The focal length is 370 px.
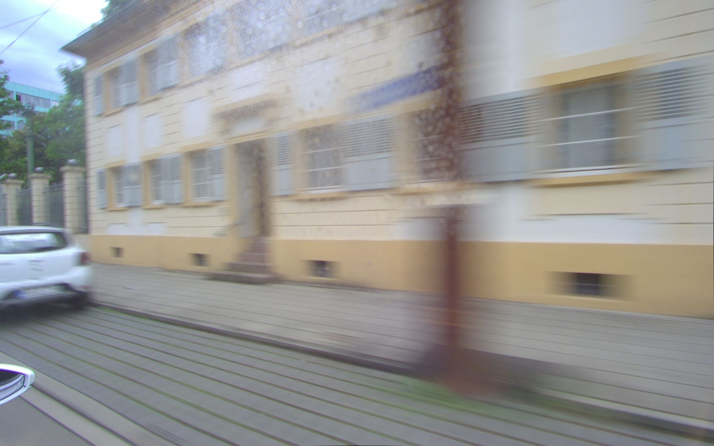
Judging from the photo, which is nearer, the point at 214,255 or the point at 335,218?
the point at 335,218

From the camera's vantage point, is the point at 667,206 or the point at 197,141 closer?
the point at 667,206

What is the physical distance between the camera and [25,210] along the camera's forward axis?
64.8ft

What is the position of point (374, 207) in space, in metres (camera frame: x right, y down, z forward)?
(0.33, -0.40, 7.03)

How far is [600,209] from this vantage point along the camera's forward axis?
17.2 ft

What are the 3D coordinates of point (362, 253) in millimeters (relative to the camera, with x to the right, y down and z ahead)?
(107, 451, 7154)

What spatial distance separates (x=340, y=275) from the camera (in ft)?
24.3

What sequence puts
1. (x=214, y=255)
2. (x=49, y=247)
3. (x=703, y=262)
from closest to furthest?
(x=703, y=262), (x=49, y=247), (x=214, y=255)

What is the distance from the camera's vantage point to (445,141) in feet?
9.75

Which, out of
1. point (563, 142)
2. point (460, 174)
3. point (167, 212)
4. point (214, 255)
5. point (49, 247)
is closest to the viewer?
point (460, 174)

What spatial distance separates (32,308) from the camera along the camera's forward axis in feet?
22.8

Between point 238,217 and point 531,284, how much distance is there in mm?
6835

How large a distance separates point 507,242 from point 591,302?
55.0 inches

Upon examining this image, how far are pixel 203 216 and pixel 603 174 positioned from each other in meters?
8.95

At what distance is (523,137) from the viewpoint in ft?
18.6

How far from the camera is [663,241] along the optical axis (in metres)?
4.87

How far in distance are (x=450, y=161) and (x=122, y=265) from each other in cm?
1241

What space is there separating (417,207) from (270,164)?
3623 millimetres

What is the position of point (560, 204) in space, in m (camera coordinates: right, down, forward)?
(3.06, -0.36, 5.52)

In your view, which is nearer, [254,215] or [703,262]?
[703,262]

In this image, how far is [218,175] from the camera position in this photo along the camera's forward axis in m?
9.28

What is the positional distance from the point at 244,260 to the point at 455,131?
23.6 ft

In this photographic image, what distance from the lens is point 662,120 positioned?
480 centimetres
